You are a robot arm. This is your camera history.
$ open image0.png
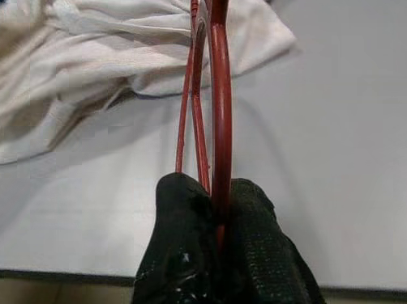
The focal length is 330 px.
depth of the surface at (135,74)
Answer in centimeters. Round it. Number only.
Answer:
24
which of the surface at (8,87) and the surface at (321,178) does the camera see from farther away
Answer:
surface at (8,87)
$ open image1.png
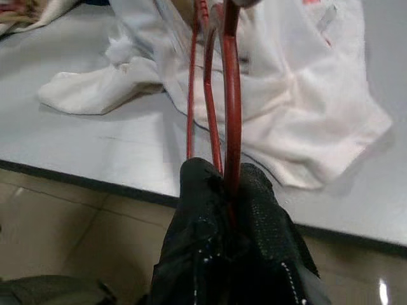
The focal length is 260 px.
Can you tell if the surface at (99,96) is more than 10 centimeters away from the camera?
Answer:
Yes.
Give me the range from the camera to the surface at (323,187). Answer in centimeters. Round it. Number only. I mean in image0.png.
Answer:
19
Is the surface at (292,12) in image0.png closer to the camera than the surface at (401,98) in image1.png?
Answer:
No.
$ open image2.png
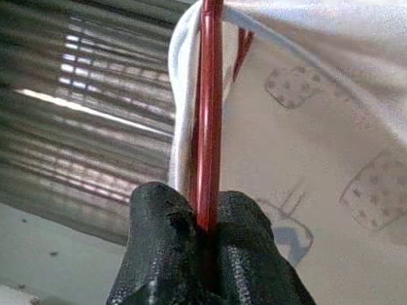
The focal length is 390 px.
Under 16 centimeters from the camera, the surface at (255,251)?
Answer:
Yes.
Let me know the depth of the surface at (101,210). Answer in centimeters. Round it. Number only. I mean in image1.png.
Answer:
96
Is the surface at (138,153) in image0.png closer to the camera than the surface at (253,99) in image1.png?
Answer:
No.
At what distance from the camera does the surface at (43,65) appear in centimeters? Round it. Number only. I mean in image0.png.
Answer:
23
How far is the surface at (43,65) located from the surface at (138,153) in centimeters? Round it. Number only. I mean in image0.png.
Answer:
9
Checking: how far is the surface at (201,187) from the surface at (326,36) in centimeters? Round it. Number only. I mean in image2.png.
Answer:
9
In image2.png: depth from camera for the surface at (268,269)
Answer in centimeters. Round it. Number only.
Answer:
7
